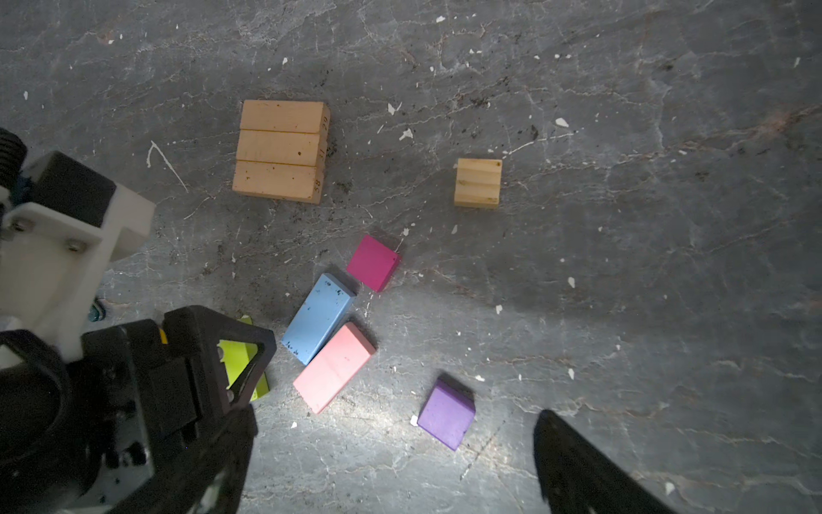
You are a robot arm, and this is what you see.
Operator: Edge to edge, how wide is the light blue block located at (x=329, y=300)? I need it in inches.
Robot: 1.2 in
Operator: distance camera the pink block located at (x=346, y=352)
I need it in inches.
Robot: 8.2 in
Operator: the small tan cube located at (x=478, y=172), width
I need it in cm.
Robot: 2.9 cm
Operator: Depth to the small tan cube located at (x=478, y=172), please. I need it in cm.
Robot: 19.9 cm
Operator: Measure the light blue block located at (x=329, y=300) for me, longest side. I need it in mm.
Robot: 62 mm
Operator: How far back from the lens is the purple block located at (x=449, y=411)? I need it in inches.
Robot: 7.5 in
